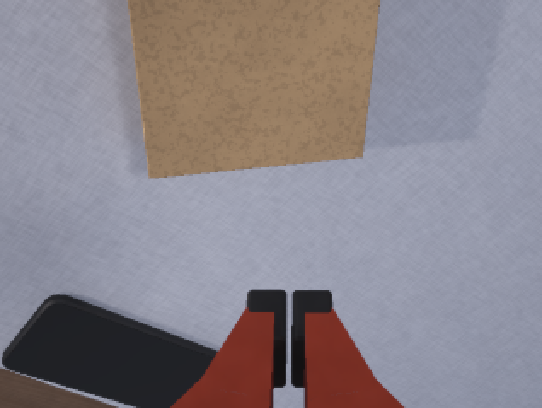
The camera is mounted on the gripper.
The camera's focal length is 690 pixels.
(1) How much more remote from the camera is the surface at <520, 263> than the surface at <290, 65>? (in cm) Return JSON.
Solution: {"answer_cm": 17.6}
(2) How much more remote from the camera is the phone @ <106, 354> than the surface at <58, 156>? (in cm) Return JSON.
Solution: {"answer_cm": 9.4}
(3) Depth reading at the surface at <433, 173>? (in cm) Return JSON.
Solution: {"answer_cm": 44.4}
